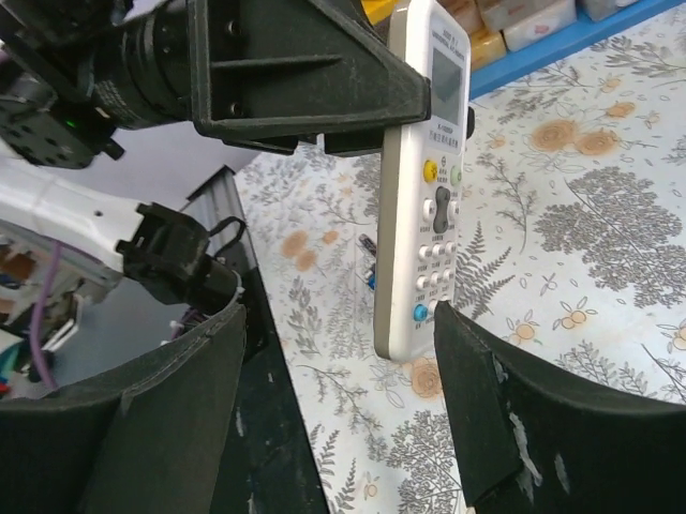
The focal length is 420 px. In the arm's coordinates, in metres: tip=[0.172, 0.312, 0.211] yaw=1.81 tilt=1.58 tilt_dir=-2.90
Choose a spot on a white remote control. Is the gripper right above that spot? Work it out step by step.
White remote control: pixel (422, 154)
Spot straight below the gripper: (366, 338)
Gap right in the image ≈ 0.046 m
Gap up in the image ≈ 0.039 m
Image right, in the arm's axes = (cos(yaw), sin(yaw)) = (cos(1.81), sin(1.81)) = (-0.237, 0.972)
Image up, in the arm's axes = (-sin(yaw), cos(yaw)) = (-0.972, -0.237)
Move = gap right × image right + gap up × image up = 0.046 × (-0.237, 0.972) + 0.039 × (-0.972, -0.237) = (-0.049, 0.035) m
Target = tip + move = (0.172, 0.312) + (-0.049, 0.035) = (0.123, 0.347) m
Length of the move = √((-0.049)² + 0.035²) = 0.060 m
Lined up (within 0.02 m)? 0.060 ≥ 0.02, so no
